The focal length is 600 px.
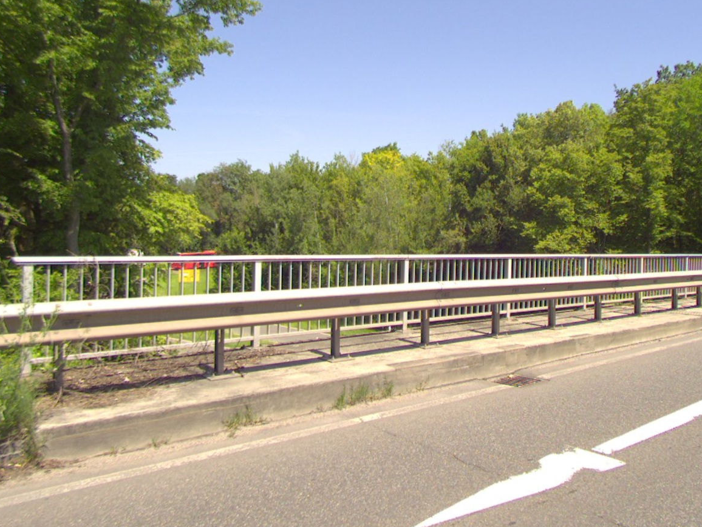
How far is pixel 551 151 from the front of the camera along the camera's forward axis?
38084 mm

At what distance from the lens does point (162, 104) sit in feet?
52.1

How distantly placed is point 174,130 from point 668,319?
11.0m

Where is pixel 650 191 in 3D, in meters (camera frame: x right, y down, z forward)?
(18.86, -4.37, 37.43)

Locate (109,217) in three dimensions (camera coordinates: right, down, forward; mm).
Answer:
(-6460, -1182, 16243)

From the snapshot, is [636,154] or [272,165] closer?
[636,154]

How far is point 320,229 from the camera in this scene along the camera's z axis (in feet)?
233

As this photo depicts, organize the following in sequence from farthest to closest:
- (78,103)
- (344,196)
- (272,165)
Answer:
(272,165), (344,196), (78,103)

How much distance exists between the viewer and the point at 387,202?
48.9 meters

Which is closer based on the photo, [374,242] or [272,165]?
[374,242]

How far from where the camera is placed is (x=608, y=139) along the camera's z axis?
38822 mm

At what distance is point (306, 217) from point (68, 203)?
5495 centimetres

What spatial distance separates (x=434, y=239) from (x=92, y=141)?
118 ft

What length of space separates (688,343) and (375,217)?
40.0 m

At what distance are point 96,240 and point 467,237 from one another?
37.2 m

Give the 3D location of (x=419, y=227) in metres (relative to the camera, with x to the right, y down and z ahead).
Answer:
(5.31, -2.70, 46.41)

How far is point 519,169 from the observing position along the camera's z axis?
1609 inches

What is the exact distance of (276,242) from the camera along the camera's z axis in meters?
67.0

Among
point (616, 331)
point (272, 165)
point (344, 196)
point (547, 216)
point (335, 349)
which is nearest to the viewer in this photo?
point (616, 331)

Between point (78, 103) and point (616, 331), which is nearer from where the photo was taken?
point (616, 331)

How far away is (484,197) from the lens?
1666 inches

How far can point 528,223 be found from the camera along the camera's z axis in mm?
37184

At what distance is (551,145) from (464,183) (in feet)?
33.8
